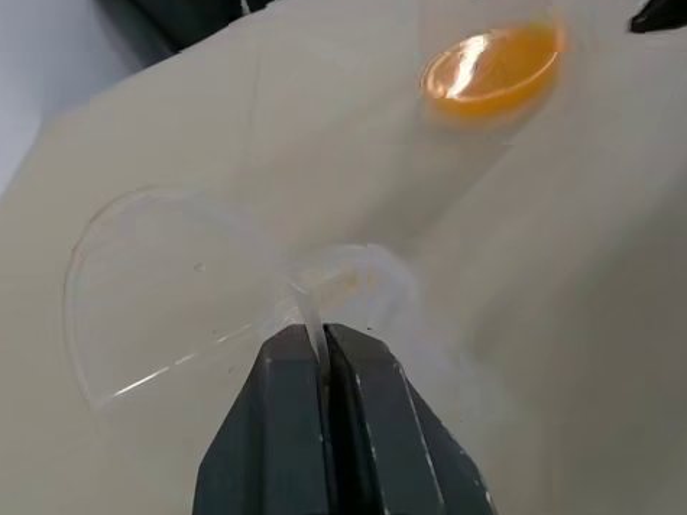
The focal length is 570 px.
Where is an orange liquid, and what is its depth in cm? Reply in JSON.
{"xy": [492, 70], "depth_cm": 39.0}
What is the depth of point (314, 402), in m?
0.069
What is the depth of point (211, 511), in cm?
6.1
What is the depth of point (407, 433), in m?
0.066
